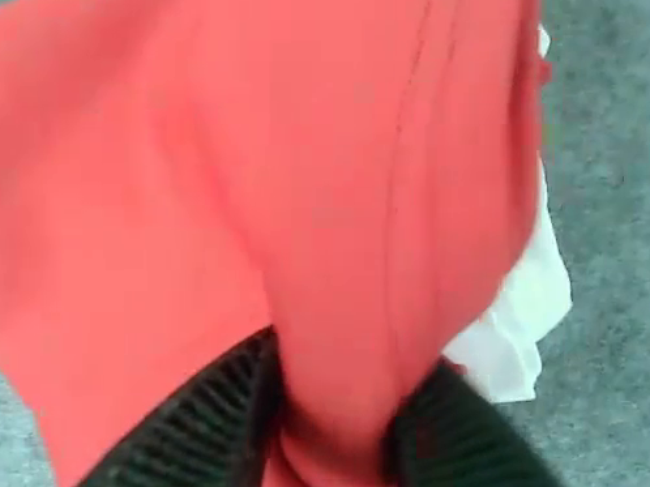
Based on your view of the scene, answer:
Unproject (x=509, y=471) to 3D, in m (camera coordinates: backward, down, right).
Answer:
(-0.087, 0.034, 0.028)

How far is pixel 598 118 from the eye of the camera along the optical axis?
180 mm

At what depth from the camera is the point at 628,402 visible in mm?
203

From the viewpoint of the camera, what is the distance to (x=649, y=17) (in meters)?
0.172

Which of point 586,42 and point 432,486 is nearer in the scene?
point 432,486

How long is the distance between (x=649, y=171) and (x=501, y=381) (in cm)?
8.3

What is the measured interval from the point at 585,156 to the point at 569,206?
1.6cm

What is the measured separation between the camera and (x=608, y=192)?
185 millimetres

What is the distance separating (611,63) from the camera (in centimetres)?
17.6

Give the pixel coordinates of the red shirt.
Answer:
(263,179)

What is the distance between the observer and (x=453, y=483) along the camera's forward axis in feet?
0.281

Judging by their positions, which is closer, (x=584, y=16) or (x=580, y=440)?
(x=584, y=16)

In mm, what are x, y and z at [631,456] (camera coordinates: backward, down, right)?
(-208, 77, 110)

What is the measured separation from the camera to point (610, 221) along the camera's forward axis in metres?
0.187

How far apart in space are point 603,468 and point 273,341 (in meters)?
0.153

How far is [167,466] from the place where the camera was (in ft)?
0.294

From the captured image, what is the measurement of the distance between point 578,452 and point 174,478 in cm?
17.2

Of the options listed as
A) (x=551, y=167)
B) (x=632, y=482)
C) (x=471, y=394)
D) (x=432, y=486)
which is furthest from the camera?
(x=632, y=482)
